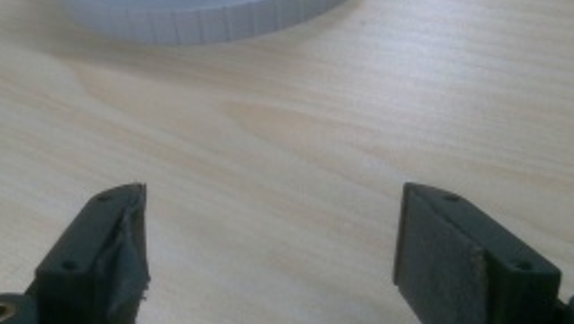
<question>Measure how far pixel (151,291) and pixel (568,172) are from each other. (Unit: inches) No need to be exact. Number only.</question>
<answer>5</answer>
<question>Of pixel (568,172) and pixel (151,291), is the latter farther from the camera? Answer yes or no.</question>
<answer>No</answer>
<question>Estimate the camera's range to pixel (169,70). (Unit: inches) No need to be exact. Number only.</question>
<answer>7</answer>
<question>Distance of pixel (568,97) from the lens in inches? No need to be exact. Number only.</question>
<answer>7</answer>
